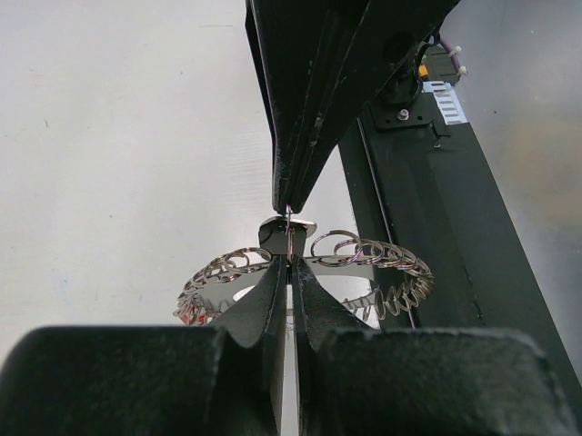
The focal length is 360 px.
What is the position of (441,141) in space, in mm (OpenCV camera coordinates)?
(177, -98, 423)

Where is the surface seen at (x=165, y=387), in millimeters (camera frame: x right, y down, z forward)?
(-11, 14, 30)

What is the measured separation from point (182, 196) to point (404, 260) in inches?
11.02

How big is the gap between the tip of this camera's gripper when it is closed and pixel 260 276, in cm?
2.5

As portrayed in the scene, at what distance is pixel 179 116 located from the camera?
431mm

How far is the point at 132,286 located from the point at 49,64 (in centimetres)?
33.5

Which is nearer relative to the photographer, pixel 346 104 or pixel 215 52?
pixel 346 104

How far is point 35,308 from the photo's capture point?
0.335 metres

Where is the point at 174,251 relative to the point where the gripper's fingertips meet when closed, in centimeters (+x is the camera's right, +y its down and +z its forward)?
(-11.9, 1.1, 21.3)

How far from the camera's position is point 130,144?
414 mm

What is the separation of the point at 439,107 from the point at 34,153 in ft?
1.601

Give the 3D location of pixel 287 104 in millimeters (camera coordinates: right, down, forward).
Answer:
(-2, -36, 108)

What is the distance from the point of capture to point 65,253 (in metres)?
0.358

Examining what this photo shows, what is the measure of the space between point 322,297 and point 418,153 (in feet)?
1.181

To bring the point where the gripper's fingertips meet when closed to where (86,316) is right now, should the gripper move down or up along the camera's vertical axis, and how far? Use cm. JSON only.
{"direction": "down", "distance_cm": 7.0}

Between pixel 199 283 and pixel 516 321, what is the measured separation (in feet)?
1.027

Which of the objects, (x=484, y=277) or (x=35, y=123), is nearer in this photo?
(x=484, y=277)

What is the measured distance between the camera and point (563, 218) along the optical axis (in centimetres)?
38.6

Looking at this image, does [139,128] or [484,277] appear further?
[139,128]

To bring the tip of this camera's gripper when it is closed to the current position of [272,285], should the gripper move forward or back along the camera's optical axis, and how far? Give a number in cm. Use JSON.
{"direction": "back", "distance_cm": 4.0}

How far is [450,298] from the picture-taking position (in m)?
0.347

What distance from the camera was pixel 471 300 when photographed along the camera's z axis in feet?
1.134

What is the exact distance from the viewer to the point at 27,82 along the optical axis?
449 mm

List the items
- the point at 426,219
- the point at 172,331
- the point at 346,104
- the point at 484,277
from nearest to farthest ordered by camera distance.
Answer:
the point at 172,331
the point at 346,104
the point at 484,277
the point at 426,219

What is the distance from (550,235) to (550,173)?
0.269ft

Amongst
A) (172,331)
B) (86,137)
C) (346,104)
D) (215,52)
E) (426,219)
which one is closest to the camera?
(172,331)

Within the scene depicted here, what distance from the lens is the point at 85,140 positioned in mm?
415
